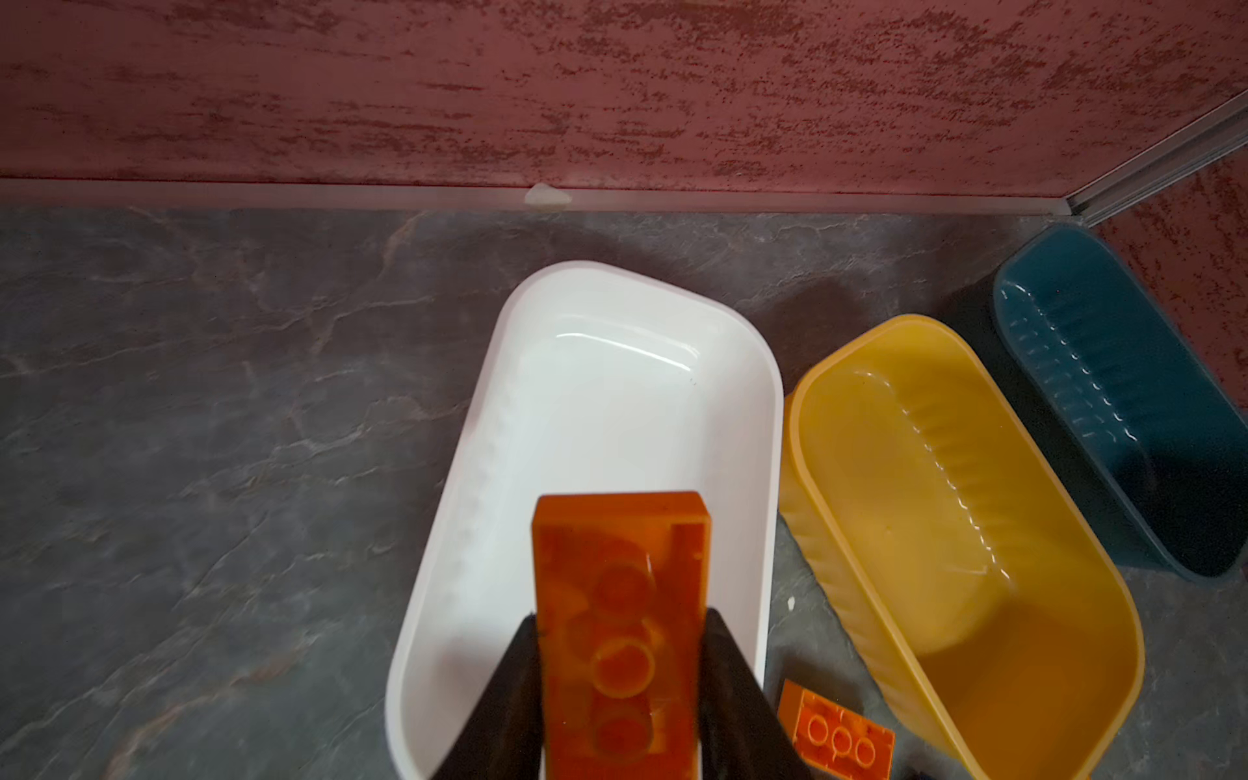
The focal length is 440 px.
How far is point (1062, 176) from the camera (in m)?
0.47
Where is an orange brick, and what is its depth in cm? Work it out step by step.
Pixel: (621, 561)
Edges: (538, 636), (702, 636)
Span in the image = 702 - 538 = 164 px
True span ≈ 2.9 cm
Distance = focal length × true span / span in the image = 440 × 2.9 / 164 = 7.8 cm
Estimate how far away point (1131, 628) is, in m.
0.27
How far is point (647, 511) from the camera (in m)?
0.08
